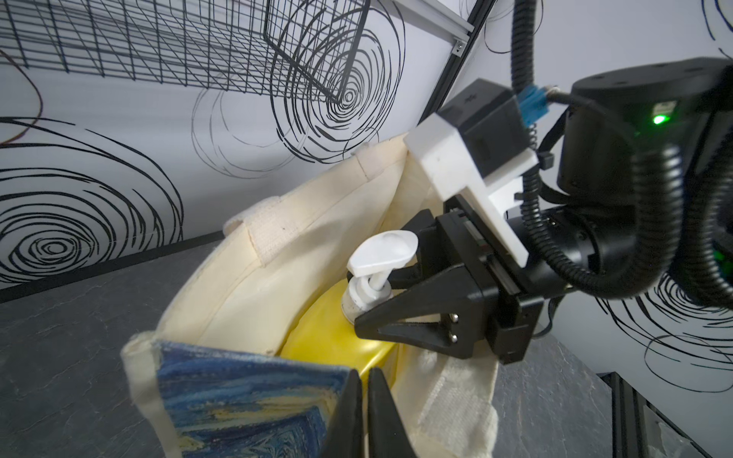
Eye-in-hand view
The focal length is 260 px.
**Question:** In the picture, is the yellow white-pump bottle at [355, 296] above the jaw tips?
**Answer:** Yep.

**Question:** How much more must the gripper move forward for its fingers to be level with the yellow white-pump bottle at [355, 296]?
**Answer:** Approx. 2.6 in.

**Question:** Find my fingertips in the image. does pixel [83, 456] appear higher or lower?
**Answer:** Lower.

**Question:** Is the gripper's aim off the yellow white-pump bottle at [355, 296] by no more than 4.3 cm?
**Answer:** yep

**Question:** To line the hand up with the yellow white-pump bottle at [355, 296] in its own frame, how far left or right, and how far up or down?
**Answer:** Left: 0.2 in; down: 0.8 in.

